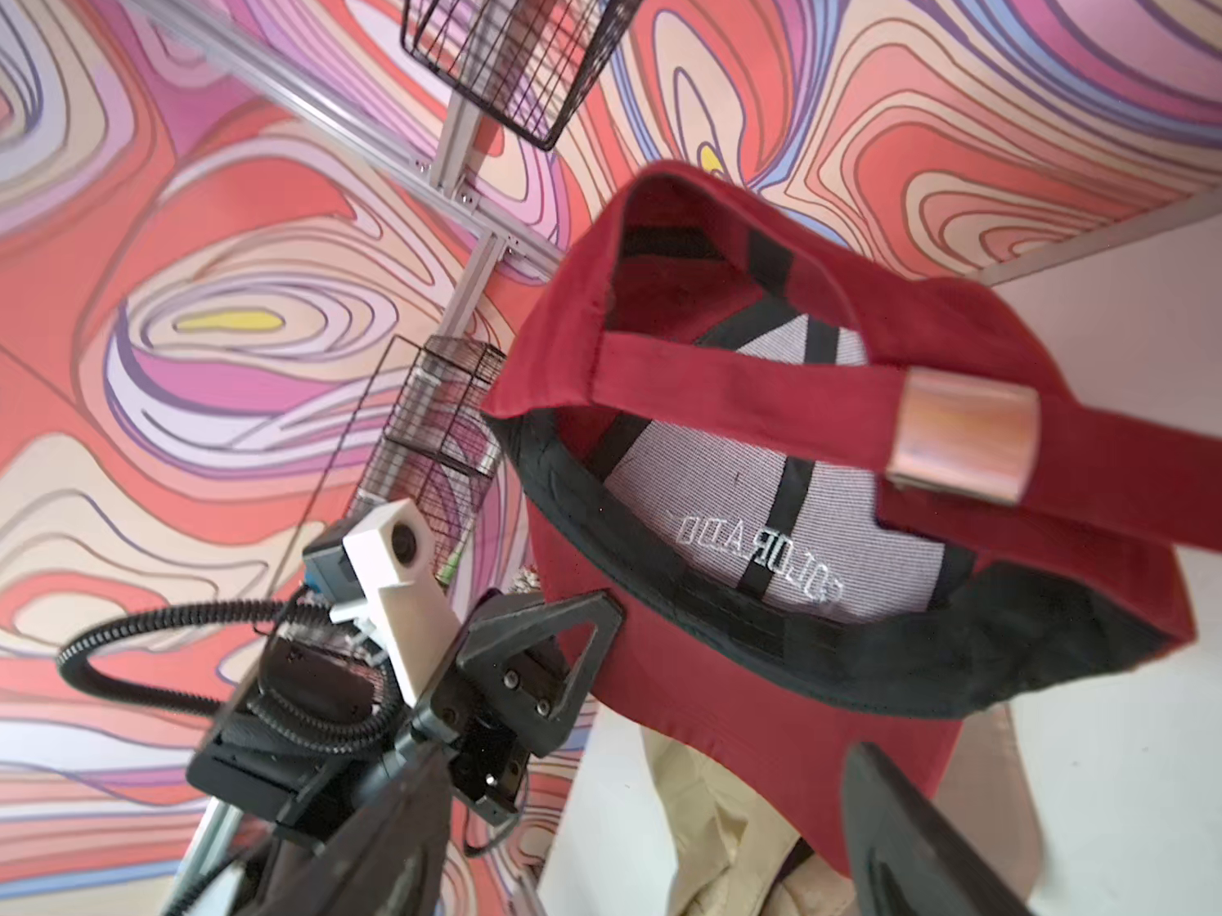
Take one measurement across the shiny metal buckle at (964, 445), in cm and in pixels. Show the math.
Real span ≈ 1.8 cm
Edge pixels: (955, 492), (978, 378)
Span in the image = sqrt((978 - 955)^2 + (492 - 378)^2) = 116 px
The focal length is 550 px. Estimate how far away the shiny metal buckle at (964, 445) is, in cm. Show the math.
Distance = focal length * real span / span in the image = 550 * 1.8 / 116 = 8.5 cm
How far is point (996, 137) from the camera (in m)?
0.420
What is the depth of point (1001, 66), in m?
0.379
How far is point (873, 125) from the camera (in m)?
0.451
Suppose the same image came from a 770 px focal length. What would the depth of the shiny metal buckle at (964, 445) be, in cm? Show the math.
Distance = focal length * real span / span in the image = 770 * 1.8 / 116 = 11.9 cm
